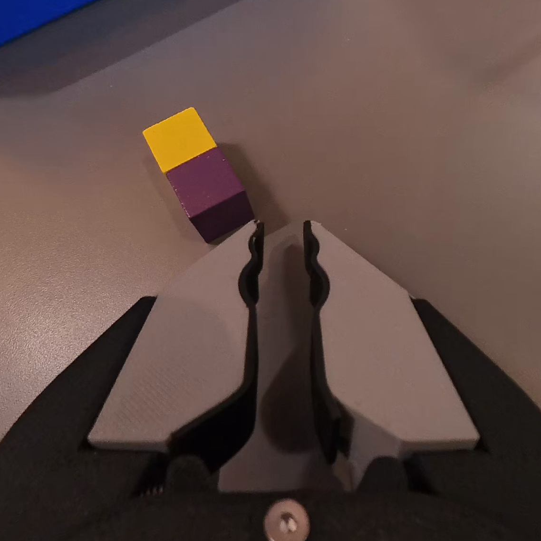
* **the purple cube at pixel [211, 192] camera depth:** 15 cm
* **the yellow cube at pixel [178, 138] camera depth:** 16 cm
* **the surface at [364, 369] camera depth:** 8 cm
* **the grey table at pixel [446, 125] camera depth:** 18 cm
* **the surface at [354, 309] camera depth:** 9 cm
* **the surface at [155, 116] camera depth:** 20 cm
* **farther object (the surface at [215, 341] | the surface at [7, 201]):** The surface at [7, 201]
* **measured depth of the surface at [14, 284]:** 18 cm
